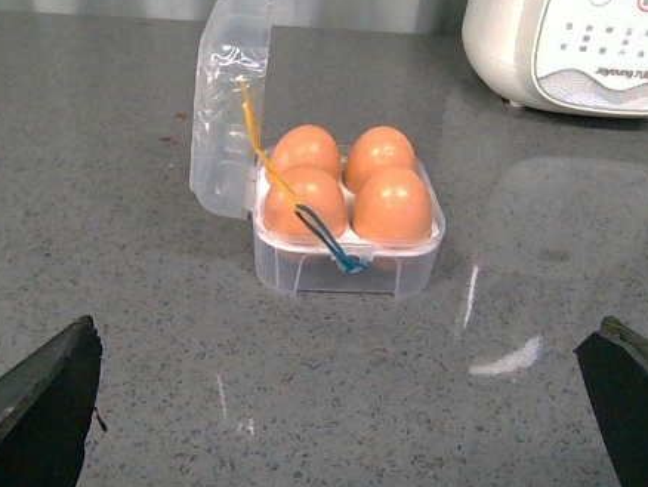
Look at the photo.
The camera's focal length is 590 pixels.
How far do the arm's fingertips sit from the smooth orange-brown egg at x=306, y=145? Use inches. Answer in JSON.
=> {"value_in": 9.0}
